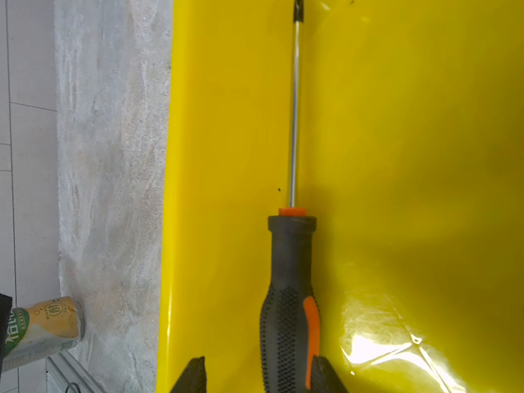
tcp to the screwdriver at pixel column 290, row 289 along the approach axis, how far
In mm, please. 33 millimetres ahead.
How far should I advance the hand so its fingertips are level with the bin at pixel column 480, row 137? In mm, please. Something like 41 millimetres.
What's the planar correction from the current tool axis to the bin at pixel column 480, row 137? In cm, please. Shift 8 centimetres to the right and 6 centimetres up.
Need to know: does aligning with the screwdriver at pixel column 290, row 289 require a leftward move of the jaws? no
